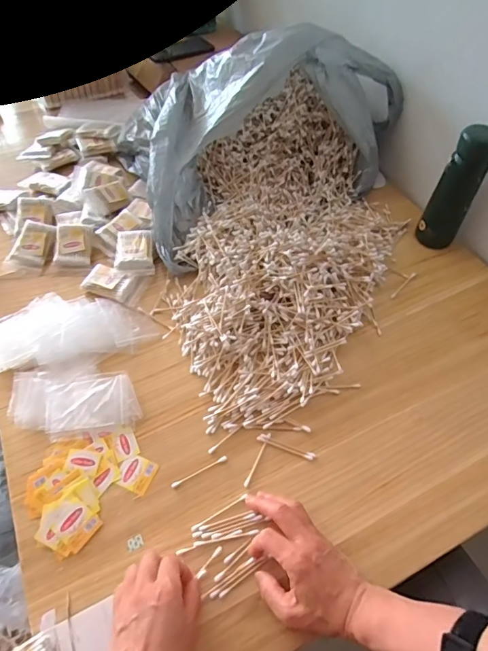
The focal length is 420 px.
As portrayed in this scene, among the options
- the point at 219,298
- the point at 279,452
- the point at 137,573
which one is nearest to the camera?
the point at 137,573

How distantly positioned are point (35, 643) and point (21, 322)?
1.213 ft

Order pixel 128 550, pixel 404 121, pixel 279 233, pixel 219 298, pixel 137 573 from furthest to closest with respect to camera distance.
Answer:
1. pixel 404 121
2. pixel 279 233
3. pixel 219 298
4. pixel 128 550
5. pixel 137 573

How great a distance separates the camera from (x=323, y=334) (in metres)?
0.574

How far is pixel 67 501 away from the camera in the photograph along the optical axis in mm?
455

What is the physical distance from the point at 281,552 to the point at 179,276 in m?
0.407

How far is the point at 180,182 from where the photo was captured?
671mm

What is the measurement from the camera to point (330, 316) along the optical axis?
576 millimetres

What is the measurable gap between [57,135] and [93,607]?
2.675 feet

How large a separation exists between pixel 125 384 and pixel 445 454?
0.395 m

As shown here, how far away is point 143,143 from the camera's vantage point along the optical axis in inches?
29.36

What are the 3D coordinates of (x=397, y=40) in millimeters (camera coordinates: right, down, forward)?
(241, -448, 659)

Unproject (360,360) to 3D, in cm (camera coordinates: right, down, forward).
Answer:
(15.7, 4.7, 56.6)

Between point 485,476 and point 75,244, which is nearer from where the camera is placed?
point 485,476

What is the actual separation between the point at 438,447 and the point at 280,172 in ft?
1.725

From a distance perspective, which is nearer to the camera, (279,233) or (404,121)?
(279,233)

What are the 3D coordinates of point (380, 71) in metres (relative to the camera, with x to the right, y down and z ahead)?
(0.222, -0.415, 0.685)

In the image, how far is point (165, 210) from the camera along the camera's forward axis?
2.166ft

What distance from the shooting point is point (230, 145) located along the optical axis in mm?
766

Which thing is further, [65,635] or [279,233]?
[279,233]

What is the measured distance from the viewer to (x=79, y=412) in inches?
20.10

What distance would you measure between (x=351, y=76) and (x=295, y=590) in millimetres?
720

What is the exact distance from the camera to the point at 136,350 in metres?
0.578
